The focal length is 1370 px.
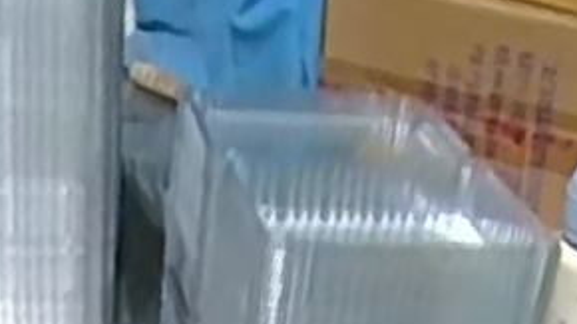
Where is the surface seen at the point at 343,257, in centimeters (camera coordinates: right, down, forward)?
(2.8, 5.0, 71.5)

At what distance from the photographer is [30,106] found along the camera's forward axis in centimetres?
91.0

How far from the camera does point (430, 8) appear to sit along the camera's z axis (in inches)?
47.09

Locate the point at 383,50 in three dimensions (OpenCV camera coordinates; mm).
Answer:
(84, -100, 1235)

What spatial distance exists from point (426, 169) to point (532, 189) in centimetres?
23.7

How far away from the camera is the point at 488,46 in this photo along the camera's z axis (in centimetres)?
118.1

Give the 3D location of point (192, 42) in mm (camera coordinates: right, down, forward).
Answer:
(-111, -137, 1575)

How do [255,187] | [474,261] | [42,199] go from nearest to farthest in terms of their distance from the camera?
1. [474,261]
2. [255,187]
3. [42,199]

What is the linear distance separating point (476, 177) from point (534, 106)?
0.274 metres

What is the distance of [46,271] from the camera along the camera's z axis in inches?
37.58

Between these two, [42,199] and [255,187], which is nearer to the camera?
[255,187]

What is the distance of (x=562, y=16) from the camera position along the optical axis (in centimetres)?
111.4

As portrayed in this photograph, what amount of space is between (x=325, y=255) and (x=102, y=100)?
0.309m

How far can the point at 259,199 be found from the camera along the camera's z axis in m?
0.851

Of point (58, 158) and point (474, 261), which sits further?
point (58, 158)

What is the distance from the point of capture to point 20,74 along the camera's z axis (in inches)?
35.52

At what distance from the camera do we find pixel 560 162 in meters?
1.135

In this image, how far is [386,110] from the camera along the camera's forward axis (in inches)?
39.62

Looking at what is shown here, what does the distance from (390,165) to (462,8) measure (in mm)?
293

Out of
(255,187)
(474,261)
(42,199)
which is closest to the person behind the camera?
(474,261)

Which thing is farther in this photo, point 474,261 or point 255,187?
point 255,187

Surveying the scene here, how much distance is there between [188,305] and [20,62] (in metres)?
0.195

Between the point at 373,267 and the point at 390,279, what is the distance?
1.6 cm
